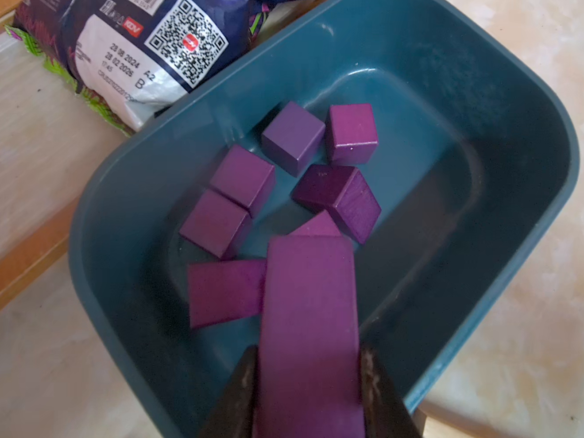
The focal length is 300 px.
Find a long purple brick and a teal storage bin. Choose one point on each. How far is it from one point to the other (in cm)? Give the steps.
Long purple brick: at (310, 422), depth ≈ 7.6 cm
Teal storage bin: at (469, 173), depth ≈ 21.5 cm
Offset in the image plane ≈ 13.6 cm
Depth offset = 21.5 − 7.6 = 13.9 cm
Distance = √(offset in the image plane² + depth offset²) = √(13.6² + 13.9²) = 19.4 cm
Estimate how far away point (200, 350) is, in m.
0.170
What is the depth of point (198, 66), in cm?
16.1
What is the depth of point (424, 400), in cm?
17.6
